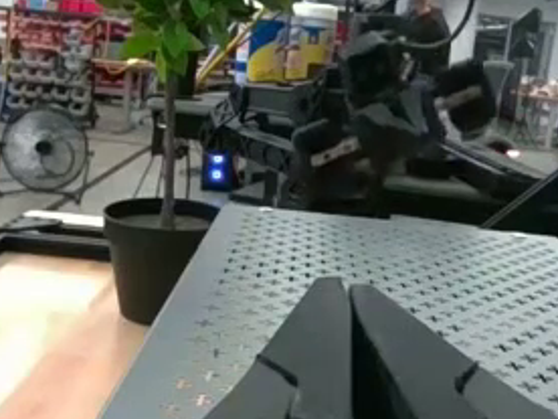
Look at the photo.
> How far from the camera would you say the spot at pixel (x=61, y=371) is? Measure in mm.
520 millimetres
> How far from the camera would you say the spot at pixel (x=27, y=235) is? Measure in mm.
791 millimetres
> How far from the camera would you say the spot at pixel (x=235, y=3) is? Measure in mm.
532 millimetres
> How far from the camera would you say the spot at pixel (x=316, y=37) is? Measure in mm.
1544 millimetres
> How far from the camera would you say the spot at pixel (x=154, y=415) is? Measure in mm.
192 millimetres
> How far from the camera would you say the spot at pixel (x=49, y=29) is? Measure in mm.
4298 millimetres
